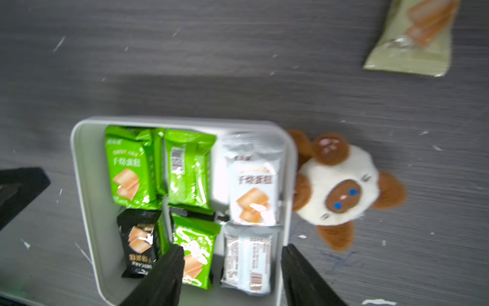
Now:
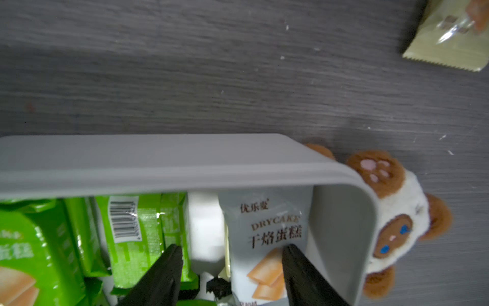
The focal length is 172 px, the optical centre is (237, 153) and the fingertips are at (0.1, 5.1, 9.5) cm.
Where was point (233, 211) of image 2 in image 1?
[230, 159]
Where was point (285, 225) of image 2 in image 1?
[261, 173]
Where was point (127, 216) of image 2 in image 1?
[179, 158]
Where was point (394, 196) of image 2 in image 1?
[342, 165]
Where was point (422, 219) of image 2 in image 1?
[371, 187]
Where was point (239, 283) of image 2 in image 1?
[232, 207]
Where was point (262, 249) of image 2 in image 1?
[246, 186]
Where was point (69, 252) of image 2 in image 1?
[152, 171]
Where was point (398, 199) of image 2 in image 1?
[346, 167]
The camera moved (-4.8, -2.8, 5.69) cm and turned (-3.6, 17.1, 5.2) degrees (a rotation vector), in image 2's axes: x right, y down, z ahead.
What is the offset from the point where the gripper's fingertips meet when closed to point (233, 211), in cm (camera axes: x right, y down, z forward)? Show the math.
Same point in image 1: (230, 159)
Lens distortion: small
Corrected for the turn = (230, 159) rotated by (3.6, -17.1, -5.2) degrees = (177, 151)
Disparity in y = 151 − 211 = -60 px
Pixels from centre = 151 − 153 = -2 px
Depth = (focal length × move down − pixels from centre × move ahead) / disparity = (172 × (-2.8) − (-2) × 5.69) / (-60) = (-481.6 − (-11.38)) / (-60) = -470.22 / (-60) = 7.8 cm
Right of the camera = (x − centre x) × depth / focal length = (233 − 237) × 7.8 / 172 = -0.2 cm
Down from the camera = (y − centre y) × depth / focal length = (211 − 153) × 7.8 / 172 = 2.6 cm
From the fingertips = (right, down, depth) − fingertips = (-0.2, 2.6, 7.8) − (0.1, 5.1, 9.5) = (-0.3, -2.5, -1.7) cm
Would closing now pinch that exact spot? no
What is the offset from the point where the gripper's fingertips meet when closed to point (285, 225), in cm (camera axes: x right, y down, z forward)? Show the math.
Same point in image 1: (261, 173)
Lens distortion: small
Corrected for the turn = (261, 173) rotated by (3.6, -17.1, -5.2) degrees = (211, 162)
Disparity in x = 211 − 285 = -74 px
Pixels from centre = 211 − 237 = -26 px
Depth = (focal length × move right − pixels from centre × move ahead) / disparity = (172 × (-4.8) − (-26) × 5.69) / (-74) = (-825.6 − (-147.94)) / (-74) = -677.66 / (-74) = 9.2 cm
Right of the camera ≈ 2.5 cm
Down from the camera ≈ 3.6 cm
From the fingertips = (right, down, depth) − fingertips = (2.5, 3.6, 9.2) − (0.1, 5.1, 9.5) = (2.4, -1.5, -0.3) cm
Would closing now pinch that exact spot? maybe
